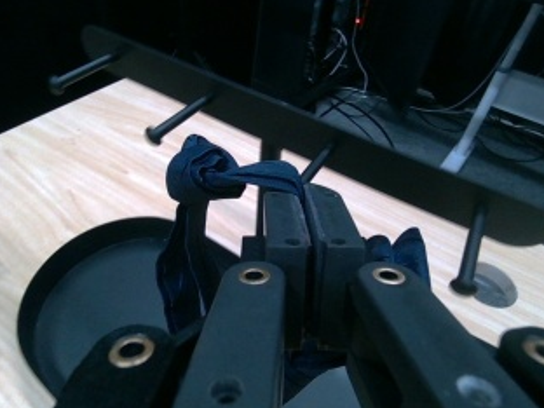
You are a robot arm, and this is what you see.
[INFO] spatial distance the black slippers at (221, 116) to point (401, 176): Not in frame.
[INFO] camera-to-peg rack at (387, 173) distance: 0.161 metres.
